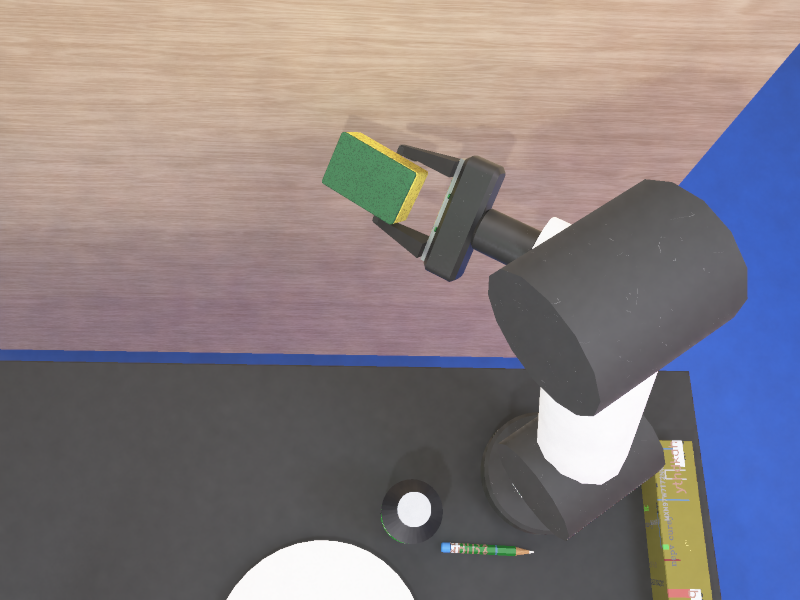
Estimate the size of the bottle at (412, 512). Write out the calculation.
Actual size ≈ 5.7 cm
Endpoints: (412, 479), (412, 543)
Apparent size = 543 − 479 = 64 px
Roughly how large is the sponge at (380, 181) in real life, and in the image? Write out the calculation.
Actual size ≈ 9.2 cm
Endpoints: (333, 154), (414, 201)
Apparent size = √((414 − 333)² + (201 − 154)²) = 94 px
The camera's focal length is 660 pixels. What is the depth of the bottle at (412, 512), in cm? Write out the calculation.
Depth = focal length × actual size / apparent size = 660 × 5.7 / 64 = 58.8 cm
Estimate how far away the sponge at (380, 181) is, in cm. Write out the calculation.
Depth = focal length × actual size / apparent size = 660 × 9.2 / 94 = 64.6 cm
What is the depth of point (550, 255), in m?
0.355
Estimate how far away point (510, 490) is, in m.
0.701
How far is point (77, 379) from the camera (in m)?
0.762
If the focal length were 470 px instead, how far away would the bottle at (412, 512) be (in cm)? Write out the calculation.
Depth = focal length × actual size / apparent size = 470 × 5.7 / 64 = 41.9 cm
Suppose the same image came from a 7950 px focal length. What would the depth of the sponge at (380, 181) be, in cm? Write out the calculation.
Depth = focal length × actual size / apparent size = 7950 × 9.2 / 94 = 778.1 cm
